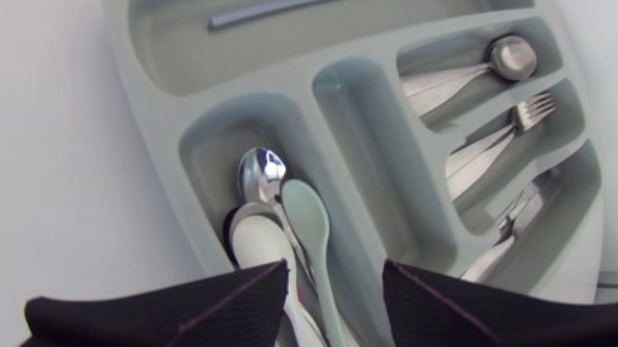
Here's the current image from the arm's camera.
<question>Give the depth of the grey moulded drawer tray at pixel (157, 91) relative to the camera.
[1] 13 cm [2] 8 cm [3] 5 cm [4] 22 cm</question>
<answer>[1] 13 cm</answer>
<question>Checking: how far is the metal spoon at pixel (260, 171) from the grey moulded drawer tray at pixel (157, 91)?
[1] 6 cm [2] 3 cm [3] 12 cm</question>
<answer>[1] 6 cm</answer>
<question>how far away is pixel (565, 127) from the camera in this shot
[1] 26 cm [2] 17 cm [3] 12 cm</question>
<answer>[1] 26 cm</answer>
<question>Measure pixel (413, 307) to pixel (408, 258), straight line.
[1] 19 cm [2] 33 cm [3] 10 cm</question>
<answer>[3] 10 cm</answer>
